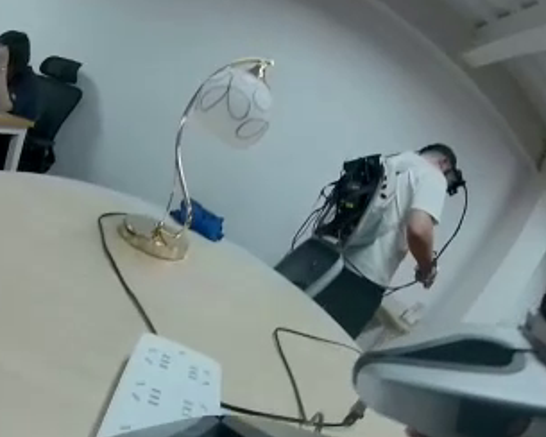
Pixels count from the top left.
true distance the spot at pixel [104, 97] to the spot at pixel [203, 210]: 54 in
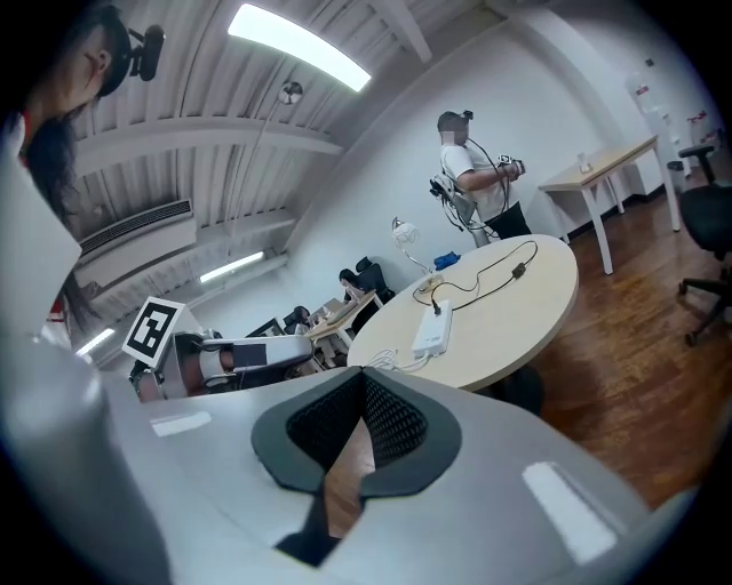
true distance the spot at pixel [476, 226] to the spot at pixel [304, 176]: 101 in
